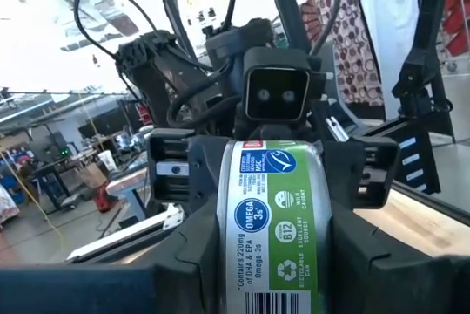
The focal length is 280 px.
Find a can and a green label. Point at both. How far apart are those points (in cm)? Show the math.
Can: at (272, 212), depth ~ 8.4 cm
Green label: at (292, 240), depth ~ 8.1 cm
Gap in the image plane ~ 0.9 cm
Depth gap = 8.4 - 8.1 = 0.3 cm
Total distance = sqrt(gap in the image plane**2 + depth gap**2) = sqrt(0.9**2 + 0.3**2) = 0.9 cm
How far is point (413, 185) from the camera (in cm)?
71.1
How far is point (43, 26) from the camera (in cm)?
436.6
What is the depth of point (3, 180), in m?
4.814
